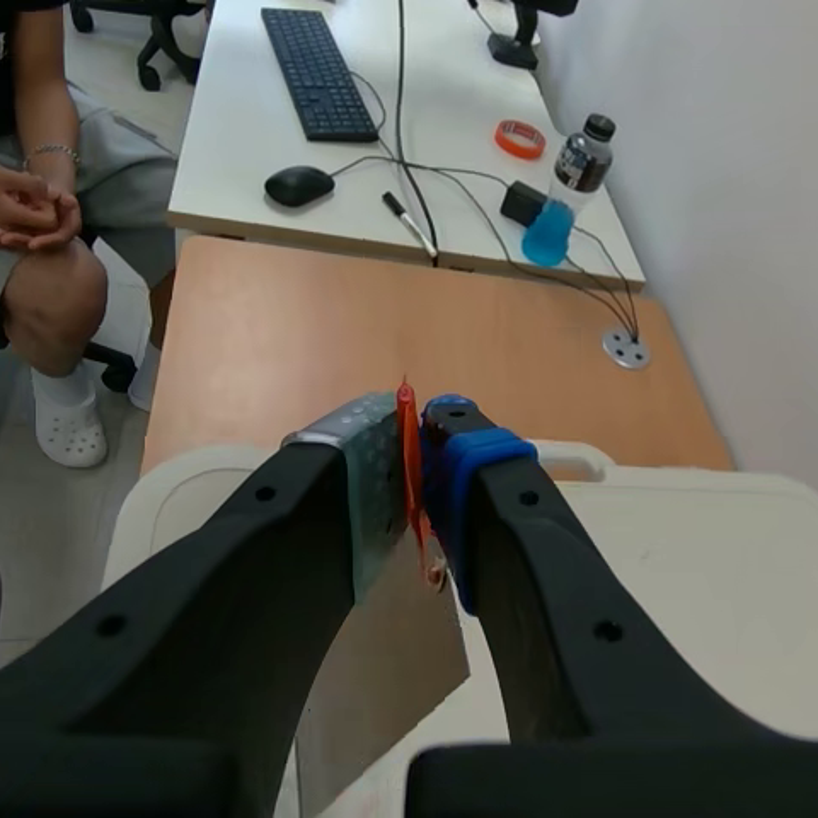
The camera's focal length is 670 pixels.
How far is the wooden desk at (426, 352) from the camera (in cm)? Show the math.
Physical span: about 68.6 cm
Edges: (162, 354), (683, 352)
Span in the image = sqrt((683 - 162)^2 + (354 - 352)^2) = 521 px
Distance from the camera = focal length * physical span / span in the image = 670 * 68.6 / 521 = 88.2 cm
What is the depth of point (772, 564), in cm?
49.1
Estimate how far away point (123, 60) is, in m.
2.14
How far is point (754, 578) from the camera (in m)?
0.48
